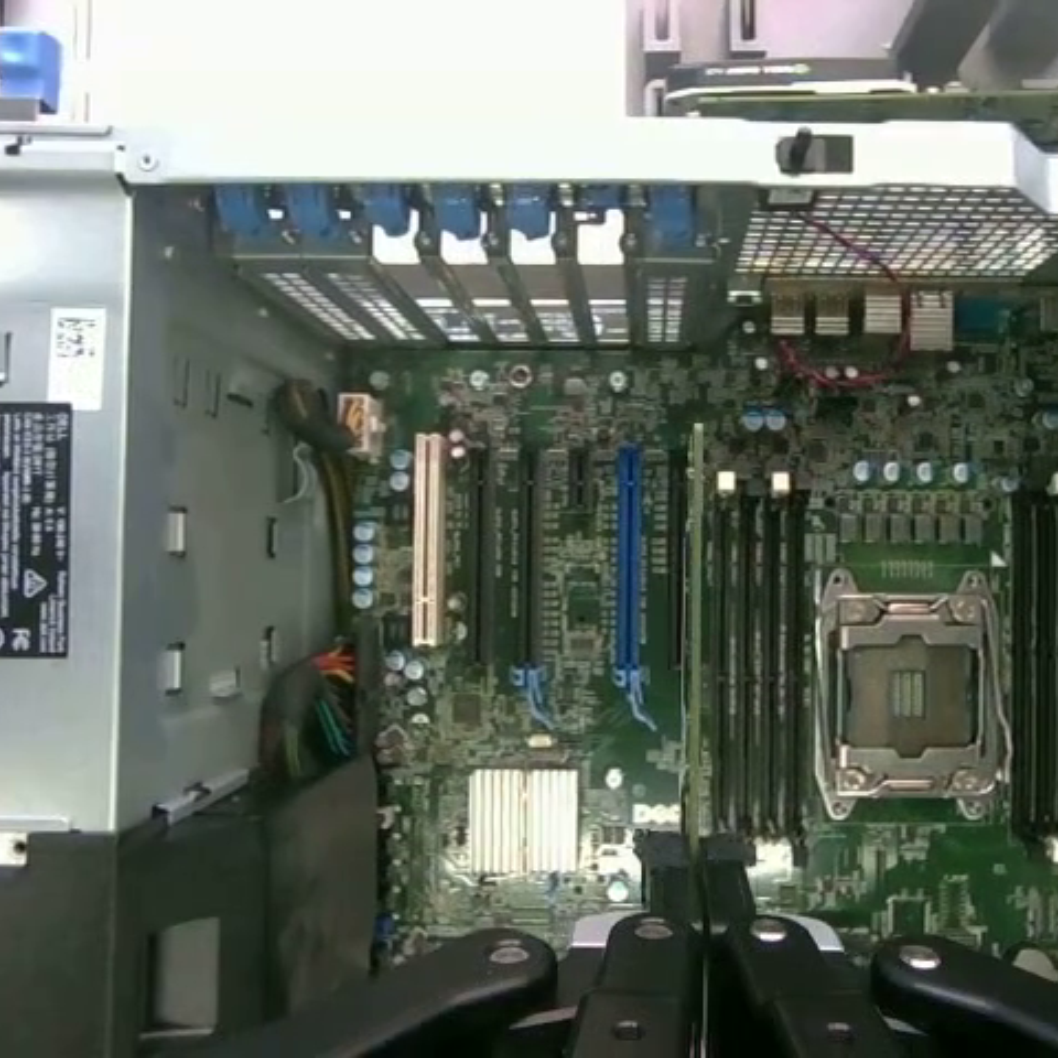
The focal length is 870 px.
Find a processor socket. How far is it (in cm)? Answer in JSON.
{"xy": [911, 721], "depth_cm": 35.8}
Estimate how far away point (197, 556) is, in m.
0.255
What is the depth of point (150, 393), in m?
0.230
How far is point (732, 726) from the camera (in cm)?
35.9
